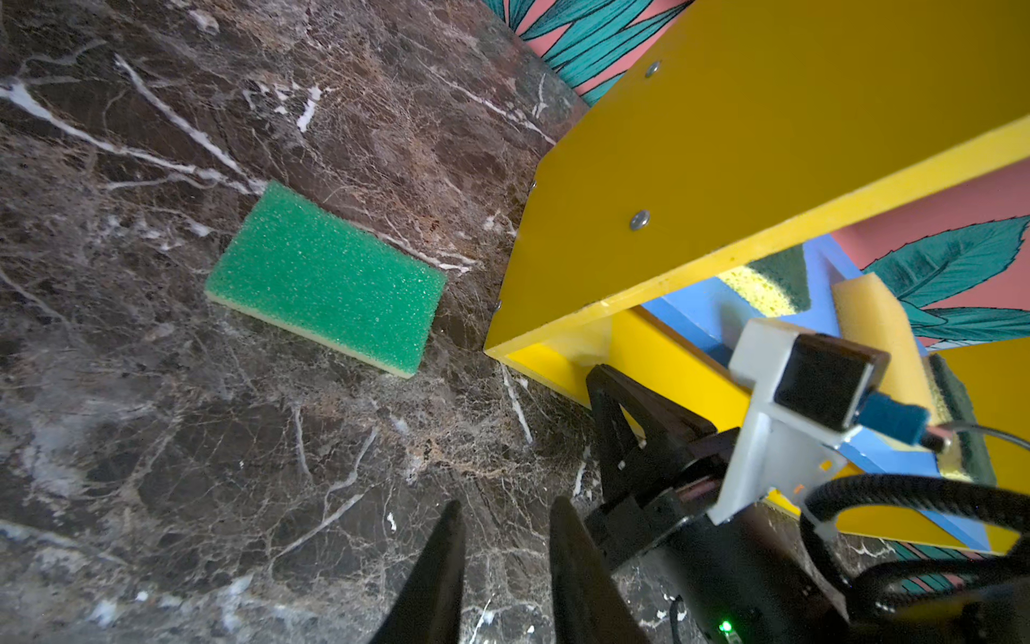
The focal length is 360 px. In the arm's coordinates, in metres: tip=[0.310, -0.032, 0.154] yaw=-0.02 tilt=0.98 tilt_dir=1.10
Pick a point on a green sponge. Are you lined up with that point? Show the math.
Green sponge: pixel (306, 271)
Where the gripper would land if lowered straight down: (361, 491)
Gap right in the picture ≈ -0.049 m
Gap up in the picture ≈ 0.107 m
Picture right, in the arm's axes = (cos(yaw), sin(yaw)) = (cos(-0.02), sin(-0.02)) = (1.000, -0.020)
Picture up, in the arm's axes = (-sin(yaw), cos(yaw)) = (0.020, 1.000)
Move = gap right × picture right + gap up × picture up = -0.049 × (1.000, -0.020) + 0.107 × (0.020, 1.000) = (-0.047, 0.108) m
Target = tip + move = (0.310, -0.032) + (-0.047, 0.108) = (0.263, 0.076) m
Length of the move = √((-0.047)² + 0.108²) = 0.118 m
Lined up (within 0.02 m)? 0.118 ≥ 0.02, so no
